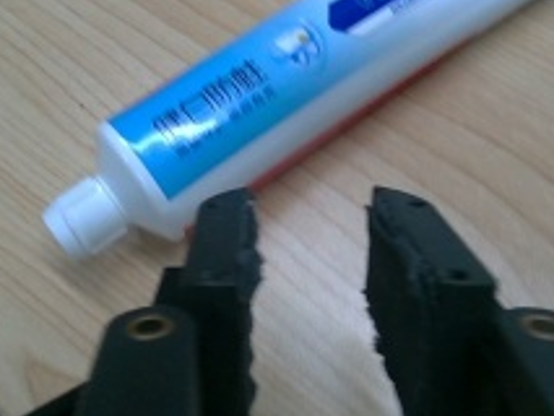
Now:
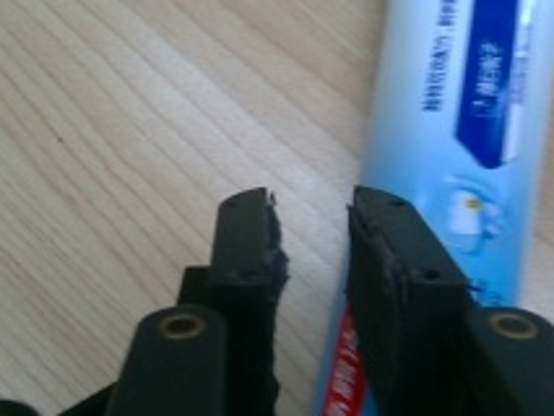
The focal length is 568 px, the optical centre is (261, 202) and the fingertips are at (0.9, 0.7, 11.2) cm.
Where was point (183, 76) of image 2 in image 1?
[186, 50]
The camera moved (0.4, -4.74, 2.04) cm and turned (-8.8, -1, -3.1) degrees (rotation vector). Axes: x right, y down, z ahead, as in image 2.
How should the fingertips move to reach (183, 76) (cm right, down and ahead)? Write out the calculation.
Same point in image 1: (186, 50)
Lens distortion: small
Corrected for the turn = (186, 50) rotated by (8.8, 1, 3.1) degrees = (203, -52)
Parallax in y = -52 - 76 = -128 px
Pixels from centre = -52 - 202 = -254 px
Depth = (focal length × move down - pixels from centre × move ahead) / parallax = (568 × (-4.74) - (-254) × 2.04) / (-128) = (-2692.32 - (-518.16)) / (-128) = -2174.16 / (-128) = 17.0 cm
Right of the camera = (x - centre x) × depth / focal length = (183 - 261) × 17.0 / 568 = -2.3 cm
Down from the camera = (y - centre y) × depth / focal length = (76 - 202) × 17.0 / 568 = -3.8 cm
Offset = (right, down, depth) - fingertips = (-2.3, -3.8, 17.0) - (0.9, 0.7, 11.2) = (-3.2, -4.5, 5.8) cm
Between the fingers? no
